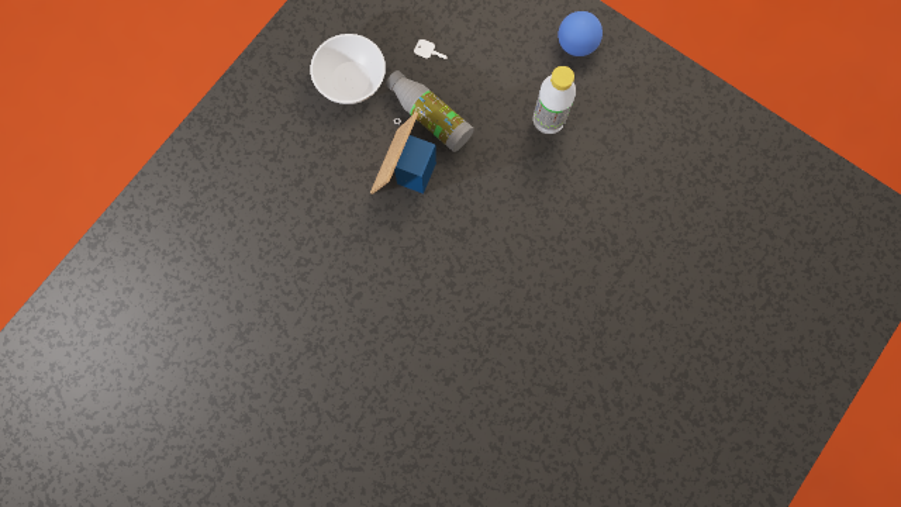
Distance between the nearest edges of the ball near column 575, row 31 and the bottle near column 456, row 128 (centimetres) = 19
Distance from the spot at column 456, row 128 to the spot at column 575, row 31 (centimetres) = 23
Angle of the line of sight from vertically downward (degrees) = 13
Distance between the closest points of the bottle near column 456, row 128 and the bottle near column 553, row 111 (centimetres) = 9
